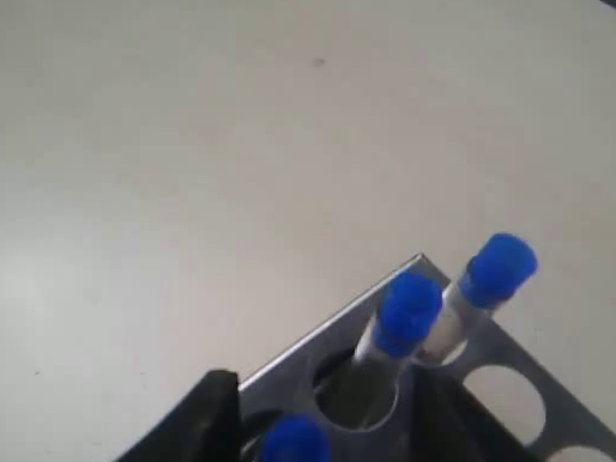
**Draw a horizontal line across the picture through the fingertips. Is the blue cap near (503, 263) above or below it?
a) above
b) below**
a) above

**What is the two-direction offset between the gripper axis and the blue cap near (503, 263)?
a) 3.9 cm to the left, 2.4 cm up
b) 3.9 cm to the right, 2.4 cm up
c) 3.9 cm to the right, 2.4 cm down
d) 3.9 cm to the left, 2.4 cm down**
b) 3.9 cm to the right, 2.4 cm up

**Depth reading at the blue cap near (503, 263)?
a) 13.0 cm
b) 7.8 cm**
a) 13.0 cm

